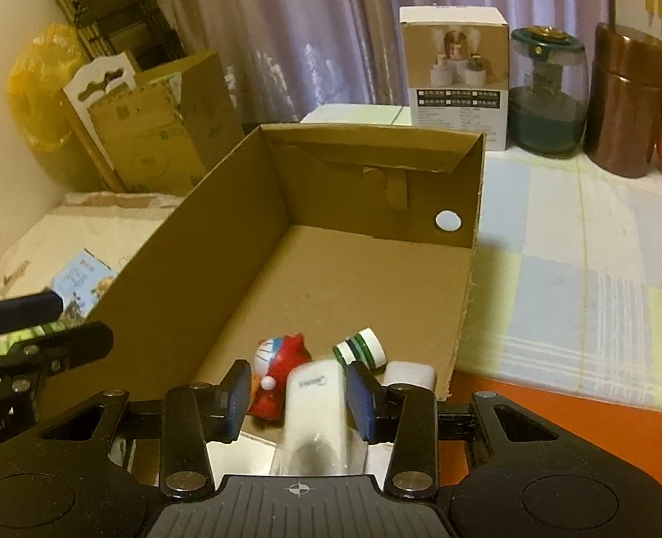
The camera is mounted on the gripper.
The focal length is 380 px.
- 3D dist the spot at 585,117 to the spot at 280,91: 1433 millimetres
- measured distance the spot at 134,183 to the spot at 530,190: 1195 millimetres
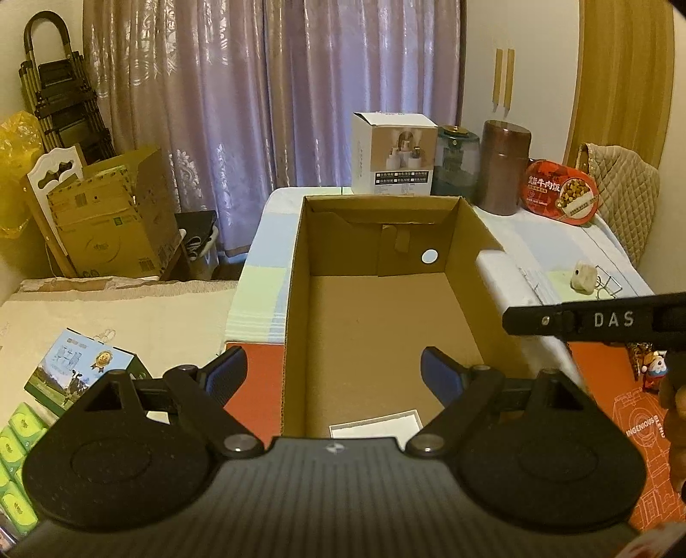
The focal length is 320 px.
- 3D dist the spot at 177,338 to the spot at 173,353: 47 millimetres
- measured distance the spot at 314,345 to the spot at 213,436: 311 millimetres
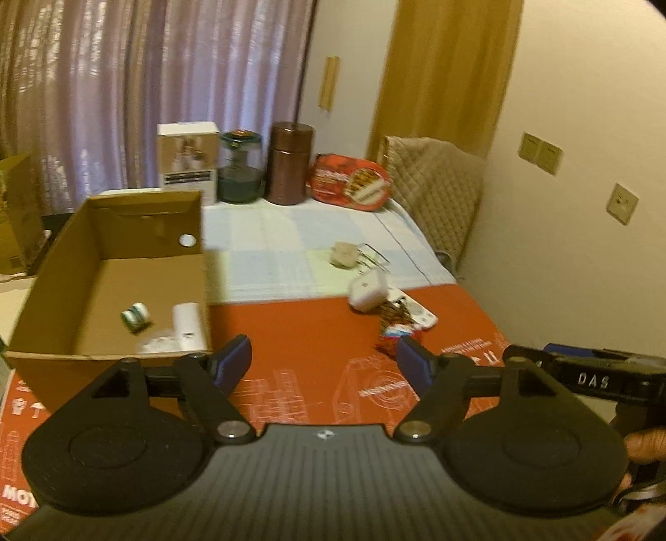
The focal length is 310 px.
- 3D dist the spot at 287,50 to the spot at 453,327: 1472 millimetres
- measured distance the spot at 391,225 to the spot at 172,99: 1244 millimetres
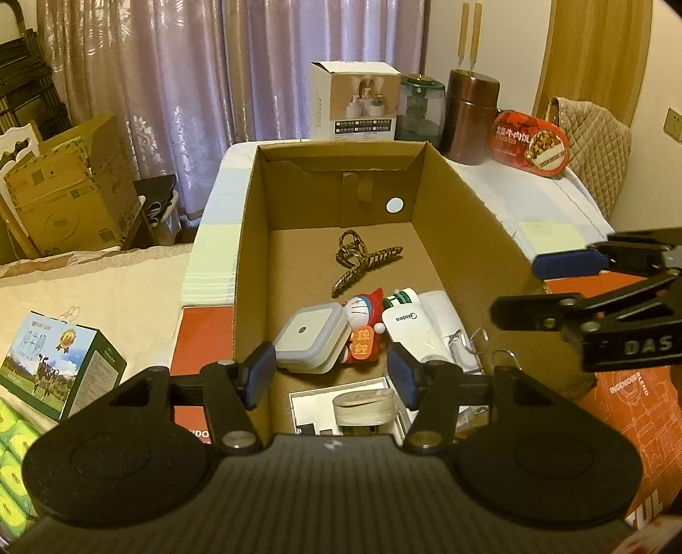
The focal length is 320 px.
- 3D dist the spot at 525,171 to the spot at 175,79: 1431 millimetres
- measured distance the spot at 128,394 to the spot at 551,402: 119 millimetres
